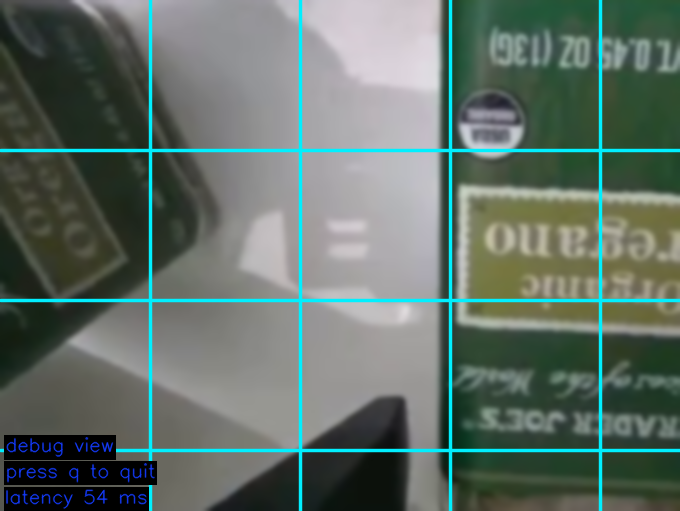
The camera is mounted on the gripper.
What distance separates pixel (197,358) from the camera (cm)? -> 15.6
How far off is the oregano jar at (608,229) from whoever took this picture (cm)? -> 7.7
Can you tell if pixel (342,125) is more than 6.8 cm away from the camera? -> yep
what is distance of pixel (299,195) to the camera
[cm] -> 13.9
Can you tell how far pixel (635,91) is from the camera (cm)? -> 7.3
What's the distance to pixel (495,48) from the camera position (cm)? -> 7.6
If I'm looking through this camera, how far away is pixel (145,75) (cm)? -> 13.6
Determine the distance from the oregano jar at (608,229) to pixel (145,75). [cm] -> 8.9
